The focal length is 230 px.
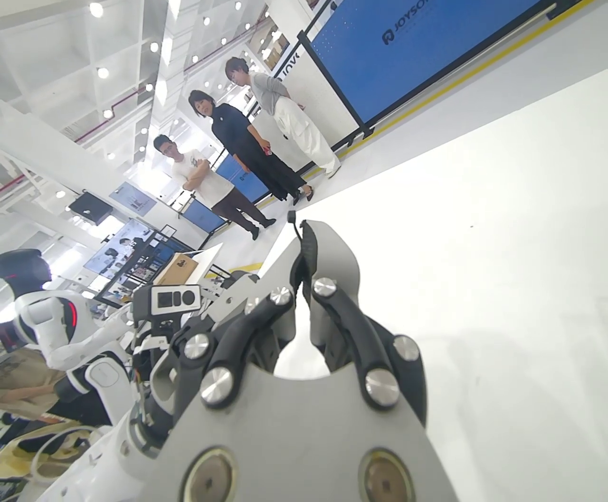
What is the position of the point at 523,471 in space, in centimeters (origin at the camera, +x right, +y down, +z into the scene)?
(15.0, 16.3, 14.8)

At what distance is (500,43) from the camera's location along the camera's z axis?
1.60m

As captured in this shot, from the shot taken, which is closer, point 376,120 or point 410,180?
point 410,180

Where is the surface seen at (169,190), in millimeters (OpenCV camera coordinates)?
(-3012, -1068, 4602)

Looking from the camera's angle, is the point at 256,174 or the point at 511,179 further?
the point at 256,174

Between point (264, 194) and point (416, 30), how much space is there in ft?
8.39

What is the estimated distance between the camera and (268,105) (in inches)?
74.53

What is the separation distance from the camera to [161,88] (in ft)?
13.52

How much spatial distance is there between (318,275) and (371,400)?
4.9 cm

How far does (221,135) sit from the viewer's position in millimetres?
2217

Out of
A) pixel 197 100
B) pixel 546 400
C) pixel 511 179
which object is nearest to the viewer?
pixel 546 400

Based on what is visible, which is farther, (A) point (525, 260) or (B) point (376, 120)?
(B) point (376, 120)

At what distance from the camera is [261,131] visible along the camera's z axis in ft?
8.73

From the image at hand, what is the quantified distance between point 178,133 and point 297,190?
366.9 cm

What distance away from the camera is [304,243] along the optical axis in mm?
113

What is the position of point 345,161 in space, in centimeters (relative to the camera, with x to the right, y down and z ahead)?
(40.8, -87.3, 240.1)

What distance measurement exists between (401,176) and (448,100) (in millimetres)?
1784

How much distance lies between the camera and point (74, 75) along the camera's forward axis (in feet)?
10.74

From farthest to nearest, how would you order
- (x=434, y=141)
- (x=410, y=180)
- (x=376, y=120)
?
(x=376, y=120) > (x=434, y=141) > (x=410, y=180)

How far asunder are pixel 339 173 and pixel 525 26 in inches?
65.02

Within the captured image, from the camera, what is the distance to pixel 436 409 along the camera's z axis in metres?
0.20

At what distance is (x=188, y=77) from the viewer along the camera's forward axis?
4240mm

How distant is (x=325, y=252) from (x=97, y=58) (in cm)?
543.7
